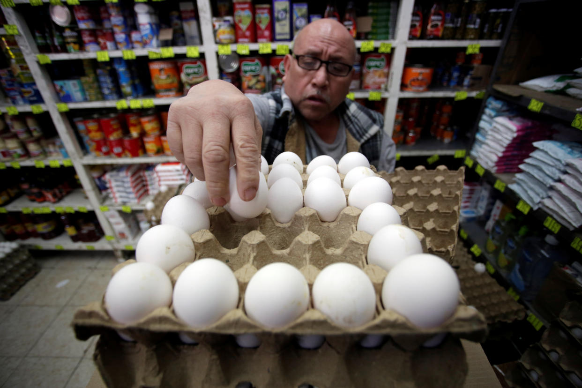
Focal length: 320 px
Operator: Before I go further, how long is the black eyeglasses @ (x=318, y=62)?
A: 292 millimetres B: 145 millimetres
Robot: B
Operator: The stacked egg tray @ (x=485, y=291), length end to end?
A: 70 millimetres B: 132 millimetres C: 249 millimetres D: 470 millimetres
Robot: C
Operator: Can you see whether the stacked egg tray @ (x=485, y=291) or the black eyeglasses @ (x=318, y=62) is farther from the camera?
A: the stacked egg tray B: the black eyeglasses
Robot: A
